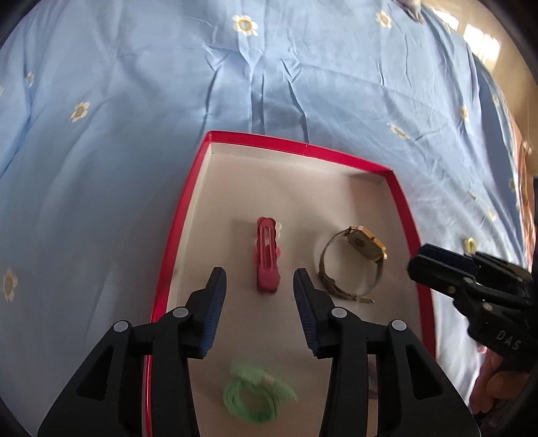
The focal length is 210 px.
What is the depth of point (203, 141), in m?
0.171
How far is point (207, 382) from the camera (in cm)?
10.1
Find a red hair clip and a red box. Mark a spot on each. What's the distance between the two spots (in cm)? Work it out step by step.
Red hair clip: pixel (267, 257), depth ~ 14.5 cm
Red box: pixel (175, 235), depth ~ 12.7 cm
Gap in the image plane ~ 6.2 cm
Depth gap = 14.5 - 12.7 = 1.8 cm
Distance = sqrt(gap in the image plane**2 + depth gap**2) = sqrt(6.2**2 + 1.8**2) = 6.5 cm
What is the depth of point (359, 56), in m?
0.277
